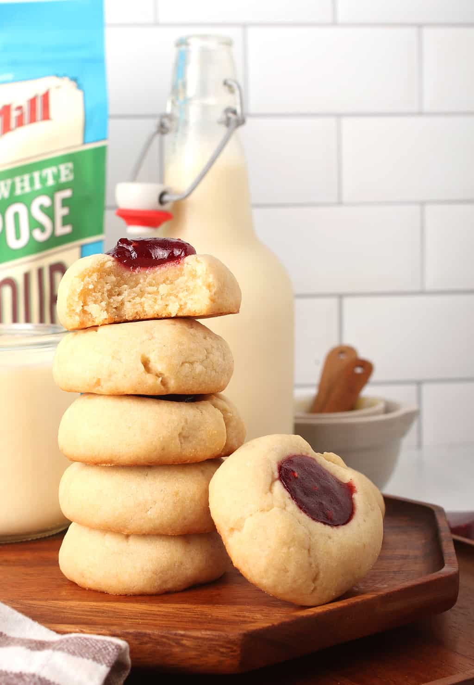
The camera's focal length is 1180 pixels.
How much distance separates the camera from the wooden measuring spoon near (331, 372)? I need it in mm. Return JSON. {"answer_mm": 549}
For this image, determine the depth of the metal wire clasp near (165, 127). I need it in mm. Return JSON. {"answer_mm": 506}
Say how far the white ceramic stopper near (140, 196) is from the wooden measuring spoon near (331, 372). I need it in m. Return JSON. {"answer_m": 0.137}
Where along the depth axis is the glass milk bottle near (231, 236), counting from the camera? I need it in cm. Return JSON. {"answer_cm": 47.0}
